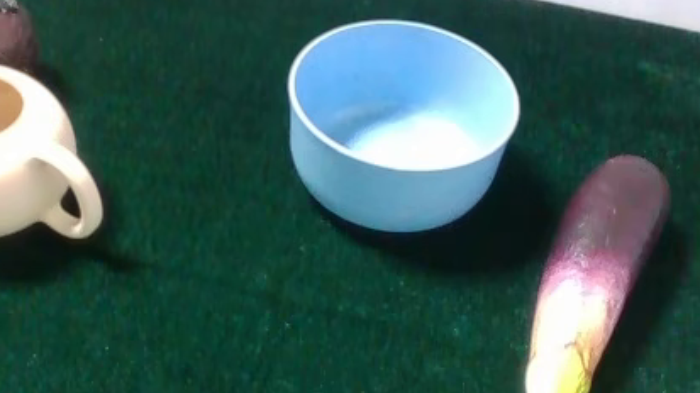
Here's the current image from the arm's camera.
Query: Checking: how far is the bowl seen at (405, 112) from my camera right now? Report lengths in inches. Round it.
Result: Around 22 in.
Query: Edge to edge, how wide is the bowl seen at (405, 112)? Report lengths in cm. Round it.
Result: Around 11 cm.
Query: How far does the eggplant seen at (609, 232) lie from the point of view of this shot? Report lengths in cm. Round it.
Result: Around 47 cm.
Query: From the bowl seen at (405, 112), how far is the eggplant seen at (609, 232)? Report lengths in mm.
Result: Around 145 mm.
